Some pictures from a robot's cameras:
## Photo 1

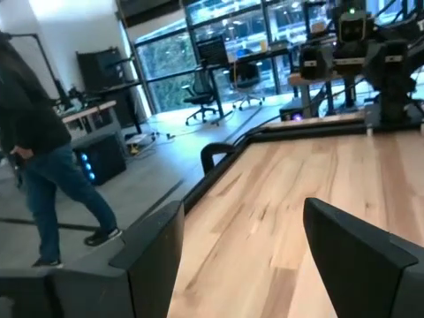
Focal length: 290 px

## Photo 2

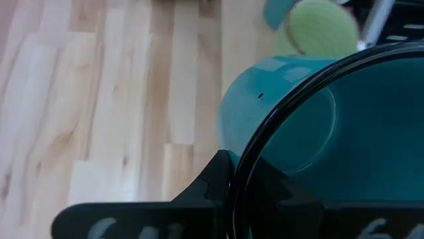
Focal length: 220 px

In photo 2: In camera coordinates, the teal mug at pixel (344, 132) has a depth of 15 cm.
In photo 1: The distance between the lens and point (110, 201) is 285 cm.
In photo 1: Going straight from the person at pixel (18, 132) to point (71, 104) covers 197 cm.
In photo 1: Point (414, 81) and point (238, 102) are 434 cm apart.
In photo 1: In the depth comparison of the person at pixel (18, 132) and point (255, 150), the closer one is point (255, 150).
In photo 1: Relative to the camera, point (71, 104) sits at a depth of 347 cm.
